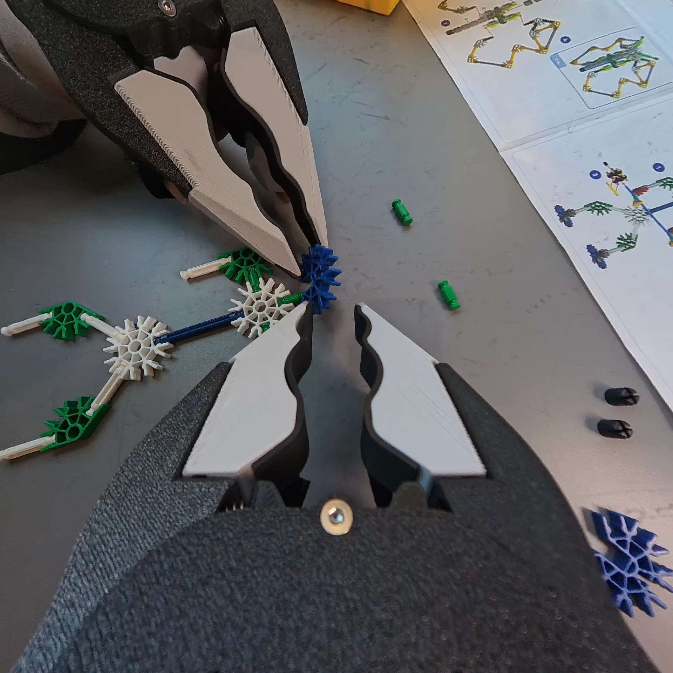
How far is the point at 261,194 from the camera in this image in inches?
7.63

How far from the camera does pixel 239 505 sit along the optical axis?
0.209 feet

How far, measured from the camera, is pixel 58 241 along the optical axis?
0.194m

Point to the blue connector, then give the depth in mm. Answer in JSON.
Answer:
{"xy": [320, 278], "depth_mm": 154}

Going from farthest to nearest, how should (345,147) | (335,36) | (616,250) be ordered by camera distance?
(335,36), (345,147), (616,250)

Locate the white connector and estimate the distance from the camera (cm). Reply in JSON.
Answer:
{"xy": [260, 307], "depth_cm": 17.2}

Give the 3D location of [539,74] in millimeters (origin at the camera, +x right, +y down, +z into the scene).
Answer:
(145, -188, 203)

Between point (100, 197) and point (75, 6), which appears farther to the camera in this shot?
point (100, 197)

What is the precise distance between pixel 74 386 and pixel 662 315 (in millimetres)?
335

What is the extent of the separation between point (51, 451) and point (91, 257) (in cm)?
12.2

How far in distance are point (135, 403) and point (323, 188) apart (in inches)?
6.97

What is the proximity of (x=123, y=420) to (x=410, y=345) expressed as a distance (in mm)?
163

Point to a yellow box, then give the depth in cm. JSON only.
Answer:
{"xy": [367, 5], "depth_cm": 22.6}

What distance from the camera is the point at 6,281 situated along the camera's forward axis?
7.41 inches

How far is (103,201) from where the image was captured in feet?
0.658

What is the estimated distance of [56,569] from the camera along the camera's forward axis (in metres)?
0.141

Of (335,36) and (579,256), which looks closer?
(579,256)

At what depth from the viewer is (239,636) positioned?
0.039 meters

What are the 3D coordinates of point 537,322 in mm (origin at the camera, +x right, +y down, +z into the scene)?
(112, -8, 158)

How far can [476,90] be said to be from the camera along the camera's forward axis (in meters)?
0.204
